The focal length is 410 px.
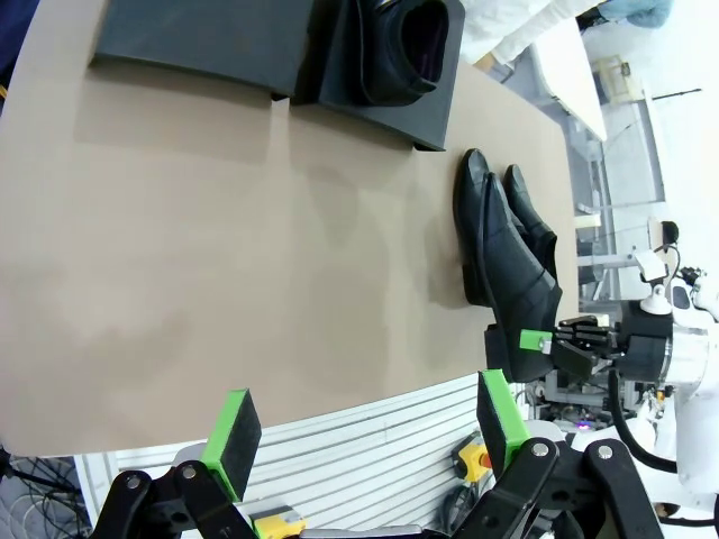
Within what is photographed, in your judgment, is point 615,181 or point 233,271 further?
point 615,181

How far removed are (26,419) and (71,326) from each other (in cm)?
10.4

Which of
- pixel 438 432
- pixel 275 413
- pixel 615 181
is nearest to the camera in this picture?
pixel 275 413

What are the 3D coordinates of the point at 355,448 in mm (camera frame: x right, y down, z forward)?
(-9, 305, 684)

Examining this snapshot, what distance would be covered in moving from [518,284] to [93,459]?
1.940ft

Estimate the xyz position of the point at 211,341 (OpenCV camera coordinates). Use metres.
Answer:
(-0.153, 0.067, 0.399)

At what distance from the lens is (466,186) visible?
2.128 feet

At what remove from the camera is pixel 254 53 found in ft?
1.182

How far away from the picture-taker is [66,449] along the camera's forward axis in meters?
0.292

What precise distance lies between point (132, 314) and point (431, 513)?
2.564 ft

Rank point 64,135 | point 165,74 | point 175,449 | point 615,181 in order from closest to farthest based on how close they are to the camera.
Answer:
point 64,135, point 165,74, point 175,449, point 615,181

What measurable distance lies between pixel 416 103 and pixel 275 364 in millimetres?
373

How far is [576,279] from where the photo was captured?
39.71 inches

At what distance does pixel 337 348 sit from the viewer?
501 mm

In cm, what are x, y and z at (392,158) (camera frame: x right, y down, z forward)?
(4.6, -17.0, 57.3)

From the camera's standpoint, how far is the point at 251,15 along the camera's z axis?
345 millimetres

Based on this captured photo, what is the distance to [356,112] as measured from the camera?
45.3 centimetres

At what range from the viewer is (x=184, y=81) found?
1.250 feet

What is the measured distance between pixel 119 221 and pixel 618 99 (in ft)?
14.756

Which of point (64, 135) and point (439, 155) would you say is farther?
point (439, 155)

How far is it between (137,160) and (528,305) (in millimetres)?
467

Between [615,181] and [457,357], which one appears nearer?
[457,357]

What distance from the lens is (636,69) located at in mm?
3085
